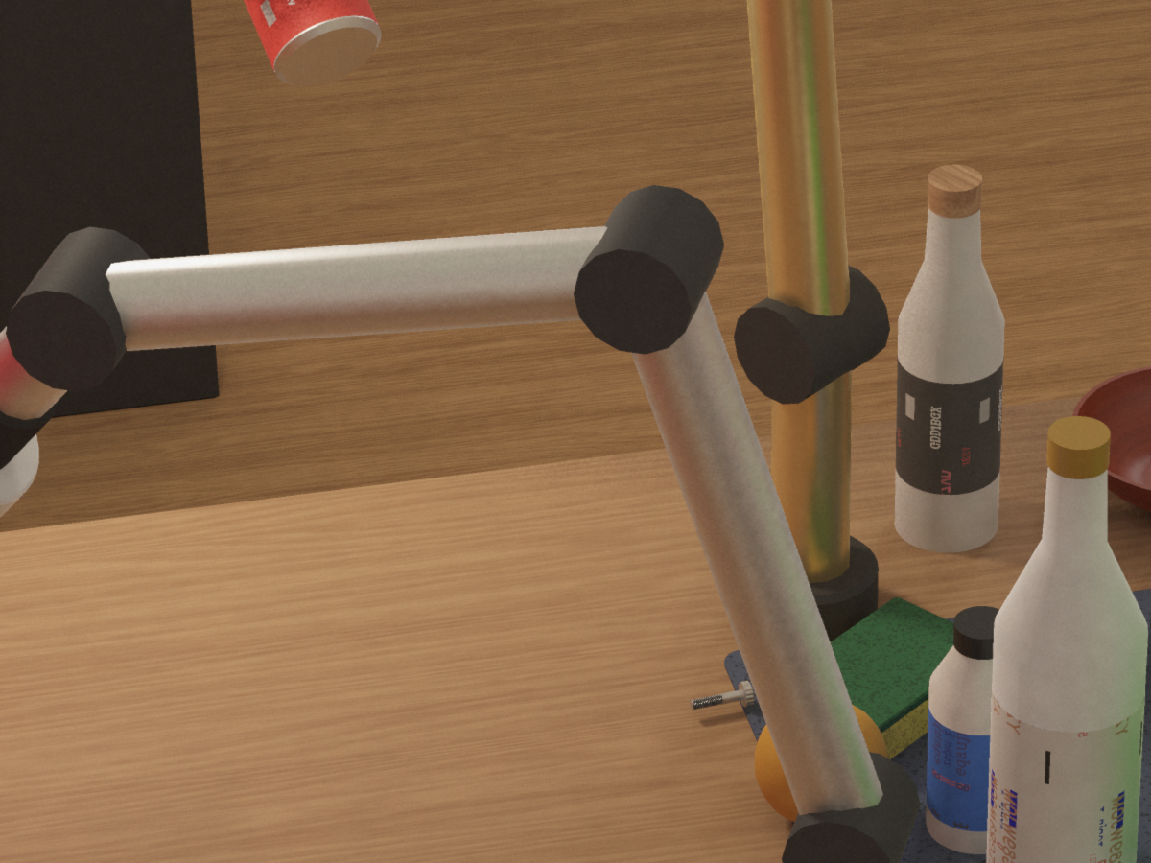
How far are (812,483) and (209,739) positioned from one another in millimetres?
359

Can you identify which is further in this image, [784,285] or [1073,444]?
[784,285]

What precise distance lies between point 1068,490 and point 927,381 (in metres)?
0.40

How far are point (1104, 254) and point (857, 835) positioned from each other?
204.1 cm

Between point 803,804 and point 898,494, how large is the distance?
466 mm

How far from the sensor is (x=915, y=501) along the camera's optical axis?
279.6 cm

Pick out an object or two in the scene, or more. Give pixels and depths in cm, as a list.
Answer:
- bottle (950, 380): 274.3 cm

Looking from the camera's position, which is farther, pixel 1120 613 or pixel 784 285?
pixel 784 285

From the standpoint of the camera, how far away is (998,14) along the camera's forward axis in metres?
4.73

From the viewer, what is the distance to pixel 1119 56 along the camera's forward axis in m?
4.65

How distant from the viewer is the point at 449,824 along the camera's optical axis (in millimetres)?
2601

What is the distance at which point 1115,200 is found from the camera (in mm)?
4422

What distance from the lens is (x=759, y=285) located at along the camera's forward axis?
4.31 m

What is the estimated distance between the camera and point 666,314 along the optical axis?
222.9 centimetres

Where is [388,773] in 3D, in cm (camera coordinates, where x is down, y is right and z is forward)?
(18.5, -10.1, 264.0)

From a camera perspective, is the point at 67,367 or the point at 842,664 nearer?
the point at 67,367

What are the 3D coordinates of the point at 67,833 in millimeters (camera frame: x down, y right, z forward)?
(214, -271, 2601)

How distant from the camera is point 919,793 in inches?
102.85
